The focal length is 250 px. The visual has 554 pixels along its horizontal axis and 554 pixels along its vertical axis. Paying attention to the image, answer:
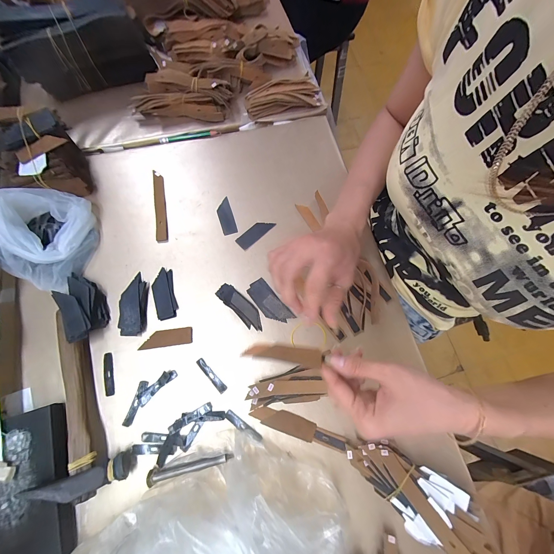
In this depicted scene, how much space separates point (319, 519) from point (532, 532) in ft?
1.249

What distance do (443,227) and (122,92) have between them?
573 mm

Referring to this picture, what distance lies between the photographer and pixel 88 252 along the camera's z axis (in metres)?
0.359

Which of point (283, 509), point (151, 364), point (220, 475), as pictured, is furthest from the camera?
point (151, 364)

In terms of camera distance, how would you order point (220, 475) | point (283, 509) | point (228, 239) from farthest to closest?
point (228, 239) > point (220, 475) > point (283, 509)

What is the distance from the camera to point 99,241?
0.368 metres

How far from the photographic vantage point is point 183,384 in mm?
325

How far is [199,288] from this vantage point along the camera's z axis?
36.3 cm

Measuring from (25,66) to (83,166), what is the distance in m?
0.174

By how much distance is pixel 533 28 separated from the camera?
0.145 meters

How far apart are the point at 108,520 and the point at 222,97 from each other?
608 mm

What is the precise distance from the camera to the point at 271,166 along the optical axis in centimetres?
43.9

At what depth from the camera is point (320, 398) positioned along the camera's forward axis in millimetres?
328

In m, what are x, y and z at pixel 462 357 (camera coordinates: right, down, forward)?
(0.762, 0.330, 1.034)

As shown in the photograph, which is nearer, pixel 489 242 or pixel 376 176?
pixel 489 242

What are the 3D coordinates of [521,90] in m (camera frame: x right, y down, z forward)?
(0.151, -0.115, 0.155)

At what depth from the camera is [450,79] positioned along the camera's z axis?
0.632ft

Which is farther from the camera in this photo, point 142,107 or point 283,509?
point 142,107

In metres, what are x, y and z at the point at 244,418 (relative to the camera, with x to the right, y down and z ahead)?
(-0.041, 0.179, 0.318)

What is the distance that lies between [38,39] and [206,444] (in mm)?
608

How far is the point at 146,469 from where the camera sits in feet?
0.968

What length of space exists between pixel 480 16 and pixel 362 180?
0.548ft

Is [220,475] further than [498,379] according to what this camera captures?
No
